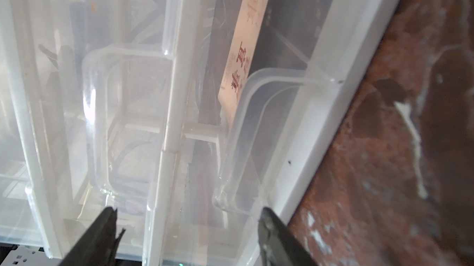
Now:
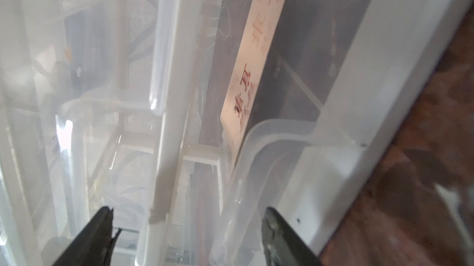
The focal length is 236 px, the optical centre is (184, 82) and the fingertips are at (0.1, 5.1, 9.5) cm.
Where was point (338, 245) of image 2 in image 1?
[323, 176]
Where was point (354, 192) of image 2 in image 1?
[334, 125]
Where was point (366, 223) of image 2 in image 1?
[344, 150]
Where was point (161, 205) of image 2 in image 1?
[172, 147]
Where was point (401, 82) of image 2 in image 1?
[368, 24]
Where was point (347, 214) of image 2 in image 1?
[330, 147]
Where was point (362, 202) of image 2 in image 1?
[342, 134]
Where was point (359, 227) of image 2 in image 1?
[339, 155]
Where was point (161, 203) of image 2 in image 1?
[172, 145]
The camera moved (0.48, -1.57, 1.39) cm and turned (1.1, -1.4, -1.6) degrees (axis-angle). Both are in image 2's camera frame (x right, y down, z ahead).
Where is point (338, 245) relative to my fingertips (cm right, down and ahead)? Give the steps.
In image 1: (323, 176)
Lens distortion: small
Corrected for the turn = (323, 176) rotated by (-1.1, 1.4, 1.6) degrees = (329, 187)
Shift in y = 187 - 245 = -58 px
Pixels from centre = 187 - 82 = 105 px
Depth = (focal length * move down - pixels from centre * move ahead) / shift = (236 * (-1.57) - 105 * 1.39) / (-58) = (-370.52 - 145.95) / (-58) = -516.47 / (-58) = 8.9 cm
Right of the camera: about 5.8 cm
Down from the camera: about 5.8 cm
Offset = (right, down, depth) - fingertips = (5.8, 5.8, 8.9) - (0.1, 5.1, 9.5) = (5.7, 0.7, -0.6) cm
Would closing now pinch that exact spot? no
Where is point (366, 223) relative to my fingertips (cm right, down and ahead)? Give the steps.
In image 1: (344, 150)
Lens distortion: small
Corrected for the turn = (344, 150) rotated by (-1.1, 1.4, 1.6) degrees = (351, 161)
Shift in y = 161 - 223 = -62 px
Pixels from centre = 161 - 82 = 79 px
Depth = (focal length * move down - pixels from centre * move ahead) / shift = (236 * (-1.57) - 79 * 1.39) / (-62) = (-370.52 - 109.81) / (-62) = -480.33 / (-62) = 7.7 cm
Right of the camera: about 6.0 cm
Down from the camera: about 4.3 cm
Offset = (right, down, depth) - fingertips = (6.0, 4.3, 7.7) - (0.1, 5.1, 9.5) = (5.9, -0.8, -1.8) cm
Would closing now pinch that exact spot? no
